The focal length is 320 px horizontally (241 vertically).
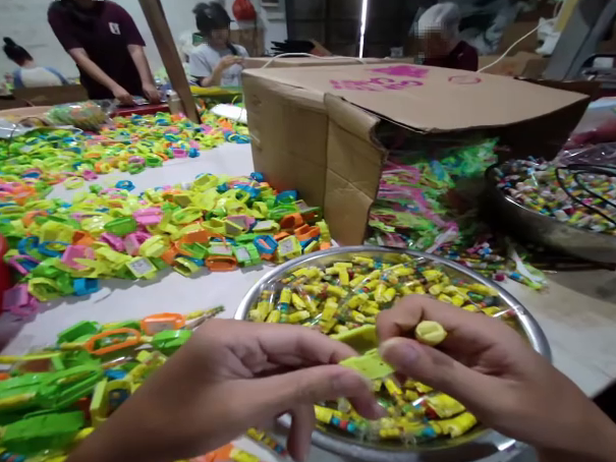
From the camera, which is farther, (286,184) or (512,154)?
(512,154)

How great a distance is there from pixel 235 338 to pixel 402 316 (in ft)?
0.298

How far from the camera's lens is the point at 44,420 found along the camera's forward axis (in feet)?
0.883

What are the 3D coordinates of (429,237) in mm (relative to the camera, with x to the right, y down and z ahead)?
(230, 18, 602)

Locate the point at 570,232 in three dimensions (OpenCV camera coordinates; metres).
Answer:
(0.403, 0.004, 0.487)

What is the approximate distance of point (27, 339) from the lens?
0.462 metres

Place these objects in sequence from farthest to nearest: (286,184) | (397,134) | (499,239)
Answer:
1. (286,184)
2. (397,134)
3. (499,239)

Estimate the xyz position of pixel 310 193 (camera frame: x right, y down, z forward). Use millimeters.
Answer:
(5, -105, 694)

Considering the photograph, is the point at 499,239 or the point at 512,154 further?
the point at 512,154

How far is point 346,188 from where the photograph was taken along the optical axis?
545mm

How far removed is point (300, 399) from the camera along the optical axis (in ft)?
0.483

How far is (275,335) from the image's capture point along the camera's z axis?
162mm

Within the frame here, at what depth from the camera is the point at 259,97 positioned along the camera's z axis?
69.0cm

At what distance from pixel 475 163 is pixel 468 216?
198 millimetres

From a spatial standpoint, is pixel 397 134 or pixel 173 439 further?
pixel 397 134

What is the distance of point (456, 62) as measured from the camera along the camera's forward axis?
68.60 inches

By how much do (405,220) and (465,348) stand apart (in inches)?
17.31

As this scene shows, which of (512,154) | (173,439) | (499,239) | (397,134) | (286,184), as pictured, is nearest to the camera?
(173,439)

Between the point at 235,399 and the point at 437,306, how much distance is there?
0.120 meters

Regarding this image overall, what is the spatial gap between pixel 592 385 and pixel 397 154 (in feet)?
1.915

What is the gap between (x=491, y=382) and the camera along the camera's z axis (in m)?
0.147

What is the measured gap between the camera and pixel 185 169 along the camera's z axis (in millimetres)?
1109

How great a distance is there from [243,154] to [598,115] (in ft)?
3.707
